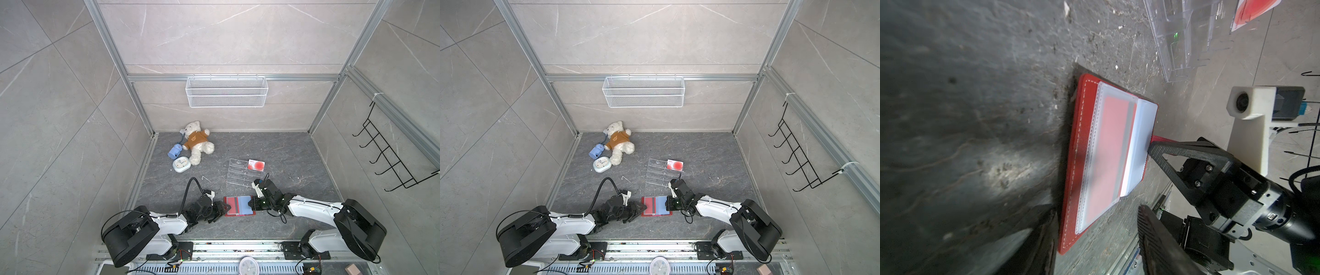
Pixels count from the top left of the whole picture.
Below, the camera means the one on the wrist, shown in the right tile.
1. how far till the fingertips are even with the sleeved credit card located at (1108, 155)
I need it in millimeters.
35 mm
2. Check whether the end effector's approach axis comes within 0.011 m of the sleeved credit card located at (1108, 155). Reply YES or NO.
NO
